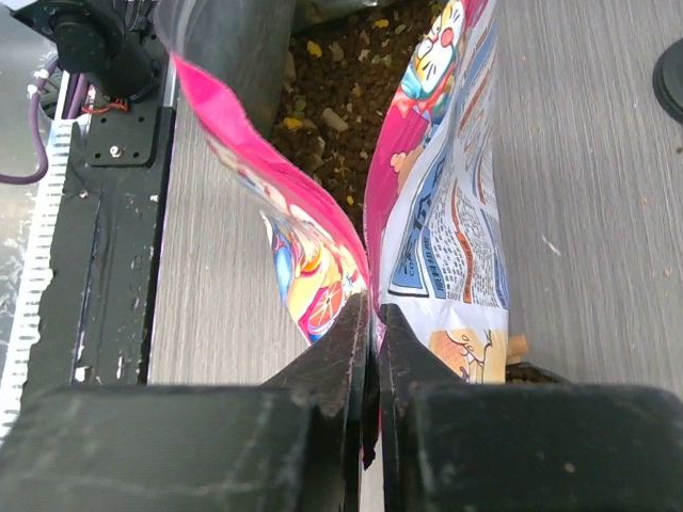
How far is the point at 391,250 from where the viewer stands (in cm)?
14.5

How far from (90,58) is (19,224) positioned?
0.613ft

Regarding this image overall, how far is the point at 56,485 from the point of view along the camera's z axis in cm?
3.2

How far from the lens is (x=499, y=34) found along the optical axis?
479 millimetres

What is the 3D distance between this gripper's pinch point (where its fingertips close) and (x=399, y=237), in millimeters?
25

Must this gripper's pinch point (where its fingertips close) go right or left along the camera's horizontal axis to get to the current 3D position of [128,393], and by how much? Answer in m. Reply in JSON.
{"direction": "left", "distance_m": 0.027}

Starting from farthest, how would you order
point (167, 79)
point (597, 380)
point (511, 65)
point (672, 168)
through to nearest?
point (167, 79) > point (511, 65) > point (672, 168) > point (597, 380)

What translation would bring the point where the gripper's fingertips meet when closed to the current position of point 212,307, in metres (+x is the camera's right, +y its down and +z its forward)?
(-0.130, 0.031, 0.296)

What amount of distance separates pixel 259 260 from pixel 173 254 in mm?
86

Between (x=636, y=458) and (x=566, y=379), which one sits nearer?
(x=636, y=458)

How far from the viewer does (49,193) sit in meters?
0.496

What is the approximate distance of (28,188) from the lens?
49.9 centimetres

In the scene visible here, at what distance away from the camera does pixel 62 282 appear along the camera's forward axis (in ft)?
1.532

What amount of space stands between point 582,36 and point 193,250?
1.504 ft

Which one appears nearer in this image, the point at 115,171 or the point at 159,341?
the point at 159,341

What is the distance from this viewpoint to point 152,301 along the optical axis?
0.459m

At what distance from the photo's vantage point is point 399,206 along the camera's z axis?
15.2 cm

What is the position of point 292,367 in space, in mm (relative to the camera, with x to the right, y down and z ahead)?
(-9, 22, 92)

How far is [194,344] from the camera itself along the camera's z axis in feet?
1.439

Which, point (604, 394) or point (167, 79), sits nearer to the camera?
point (604, 394)

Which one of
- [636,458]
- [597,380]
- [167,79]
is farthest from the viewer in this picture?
[167,79]

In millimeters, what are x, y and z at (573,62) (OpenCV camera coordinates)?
(243, -203, 460)

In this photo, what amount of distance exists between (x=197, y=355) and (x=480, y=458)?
43.5 cm

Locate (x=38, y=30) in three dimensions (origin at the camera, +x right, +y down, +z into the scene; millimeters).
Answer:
(-245, -184, 398)

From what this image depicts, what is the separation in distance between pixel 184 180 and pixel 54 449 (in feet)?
1.569

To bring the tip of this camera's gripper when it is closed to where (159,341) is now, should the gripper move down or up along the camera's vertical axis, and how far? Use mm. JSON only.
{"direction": "down", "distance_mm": 62}

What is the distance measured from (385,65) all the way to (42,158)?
36.2 centimetres
